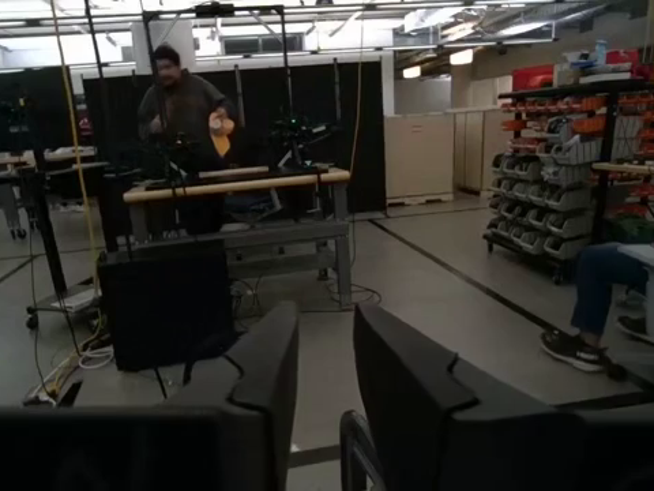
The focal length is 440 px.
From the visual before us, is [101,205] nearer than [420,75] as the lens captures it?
Yes

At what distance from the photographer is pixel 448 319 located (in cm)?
256.5

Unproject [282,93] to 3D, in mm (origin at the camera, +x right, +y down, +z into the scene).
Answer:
(-470, -1581, 4578)

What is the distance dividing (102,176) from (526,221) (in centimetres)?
292.5

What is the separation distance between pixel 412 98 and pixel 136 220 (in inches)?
158.82

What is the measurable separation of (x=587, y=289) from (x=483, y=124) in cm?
393.6

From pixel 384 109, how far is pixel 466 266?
2.625 m

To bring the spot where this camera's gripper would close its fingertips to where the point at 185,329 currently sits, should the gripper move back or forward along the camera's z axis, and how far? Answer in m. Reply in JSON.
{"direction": "forward", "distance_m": 1.979}

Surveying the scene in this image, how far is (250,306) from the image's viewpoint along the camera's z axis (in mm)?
2759

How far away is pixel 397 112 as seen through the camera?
17.719ft

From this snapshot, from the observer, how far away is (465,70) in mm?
5446

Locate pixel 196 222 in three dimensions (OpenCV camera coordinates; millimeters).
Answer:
(-761, -131, 2522)

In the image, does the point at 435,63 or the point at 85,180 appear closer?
the point at 85,180

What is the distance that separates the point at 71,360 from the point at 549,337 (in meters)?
2.411

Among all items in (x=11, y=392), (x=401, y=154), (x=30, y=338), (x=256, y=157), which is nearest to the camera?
(x=11, y=392)

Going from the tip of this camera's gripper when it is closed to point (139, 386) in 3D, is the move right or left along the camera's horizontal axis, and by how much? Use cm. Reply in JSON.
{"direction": "left", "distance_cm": 84.9}

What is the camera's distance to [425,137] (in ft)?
17.316

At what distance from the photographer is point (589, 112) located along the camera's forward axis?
280.1 cm

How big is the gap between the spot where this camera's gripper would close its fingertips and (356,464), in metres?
0.275

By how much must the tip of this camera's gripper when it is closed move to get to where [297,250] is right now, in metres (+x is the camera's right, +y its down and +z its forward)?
(-0.202, 0.011, 2.807)

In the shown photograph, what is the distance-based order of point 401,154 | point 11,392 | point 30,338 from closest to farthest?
point 11,392 < point 30,338 < point 401,154

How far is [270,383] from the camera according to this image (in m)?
0.064

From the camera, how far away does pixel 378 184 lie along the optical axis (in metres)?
5.236

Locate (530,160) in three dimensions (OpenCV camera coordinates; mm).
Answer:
(1458, -613, 3290)

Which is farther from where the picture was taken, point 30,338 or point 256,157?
point 256,157

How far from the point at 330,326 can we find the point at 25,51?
4.472 meters

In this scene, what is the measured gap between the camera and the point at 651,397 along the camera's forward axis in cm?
182.8
